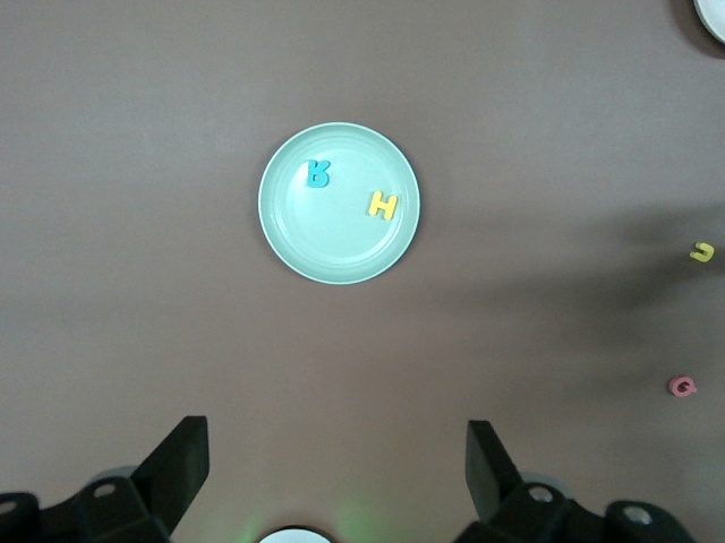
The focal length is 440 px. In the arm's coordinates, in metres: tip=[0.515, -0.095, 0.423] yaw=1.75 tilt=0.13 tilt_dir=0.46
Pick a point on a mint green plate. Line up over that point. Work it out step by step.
Mint green plate: pixel (339, 253)
Spot straight below the gripper: (346, 256)
Error right in the picture ≈ -0.009 m
Error up in the picture ≈ 0.004 m
Picture right, in the arm's axes = (cos(yaw), sin(yaw)) = (cos(1.75), sin(1.75)) = (-0.178, 0.984)
Picture up, in the arm's axes = (-sin(yaw), cos(yaw)) = (-0.984, -0.178)
Move = error right * picture right + error up * picture up = -0.009 * (-0.178, 0.984) + 0.004 * (-0.984, -0.178) = (-0.002, -0.010) m
Goal = tip + move = (0.515, -0.095) + (-0.002, -0.010) = (0.513, -0.105) m
Length of the move = sqrt((-0.002)^2 + (-0.010)^2) = 0.010 m
Lined up to begin with (within 0.02 m)? 0.010 < 0.02, so yes
